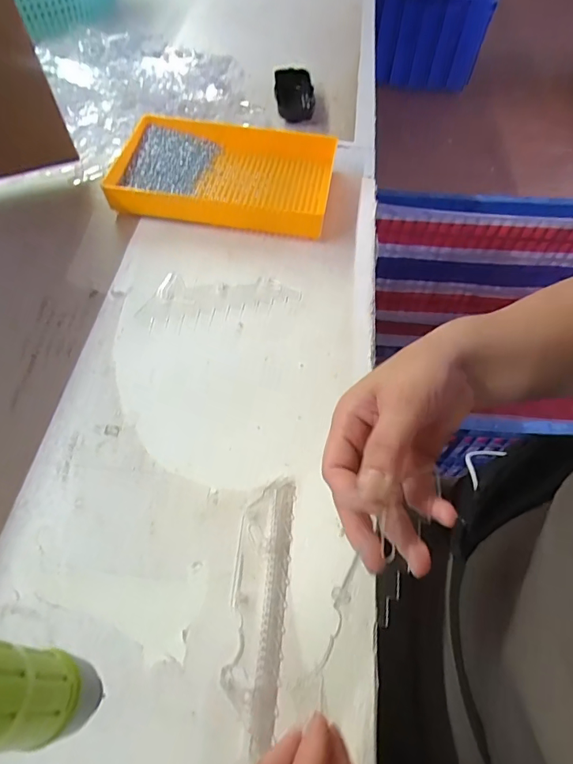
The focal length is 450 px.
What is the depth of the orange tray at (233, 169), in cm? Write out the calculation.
Edges: (114, 161), (330, 188)
Physical size: about 25.4 cm
Size in the image = sqrt((330 - 114)^2 + (188 - 161)^2) = 218 px
Depth = focal length * physical size / size in the image = 450 * 25.4 / 218 = 52.4 cm
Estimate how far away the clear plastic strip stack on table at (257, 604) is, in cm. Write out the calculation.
Edges: (270, 485), (247, 763)
Physical size: about 19.4 cm
Size in the image = sqrt((270 - 247)^2 + (763 - 485)^2) = 279 px
Depth = focal length * physical size / size in the image = 450 * 19.4 / 279 = 31.3 cm
